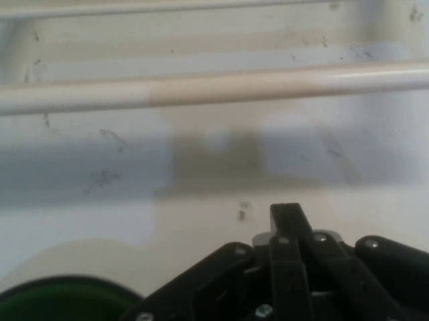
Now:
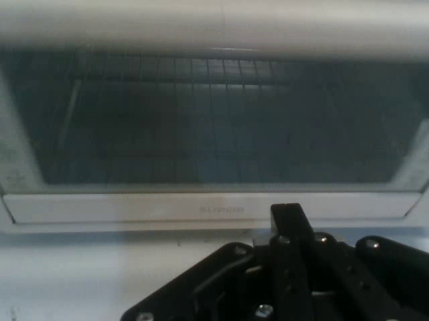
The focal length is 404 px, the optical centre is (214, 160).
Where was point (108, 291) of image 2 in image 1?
[115, 15]
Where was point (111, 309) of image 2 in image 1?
[118, 27]
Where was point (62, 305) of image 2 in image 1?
[74, 25]
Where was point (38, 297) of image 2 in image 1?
[52, 21]
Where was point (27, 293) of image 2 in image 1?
[41, 19]
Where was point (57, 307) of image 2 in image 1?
[69, 28]
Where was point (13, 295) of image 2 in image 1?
[29, 21]
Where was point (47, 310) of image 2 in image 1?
[61, 30]
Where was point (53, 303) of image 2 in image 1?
[65, 25]
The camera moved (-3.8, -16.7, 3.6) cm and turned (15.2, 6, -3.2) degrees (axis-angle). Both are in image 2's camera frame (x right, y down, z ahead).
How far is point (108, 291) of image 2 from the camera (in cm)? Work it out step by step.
In image 1: (115, 15)
Lens distortion: small
Without the rotation = (115, 15) rotated by (-15.2, -6, 3.2) degrees = (81, 119)
Shift in y = 119 − 291 = -172 px
Pixels from centre = 119 − 160 = -41 px
Depth = (focal length × move down − pixels from centre × move ahead) / shift = (404 × (-16.7) − (-41) × 3.6) / (-172) = (-6746.8 − (-147.6)) / (-172) = -6599.2 / (-172) = 38.4 cm
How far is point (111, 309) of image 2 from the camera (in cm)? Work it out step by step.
In image 1: (118, 27)
Lens distortion: small
Without the rotation = (118, 27) rotated by (-15.2, -6, 3.2) degrees = (83, 130)
Shift in y = 130 − 309 = -179 px
Pixels from centre = 130 − 160 = -30 px
Depth = (focal length × move down − pixels from centre × move ahead) / shift = (404 × (-16.7) − (-30) × 3.6) / (-179) = (-6746.8 − (-108)) / (-179) = -6638.8 / (-179) = 37.1 cm
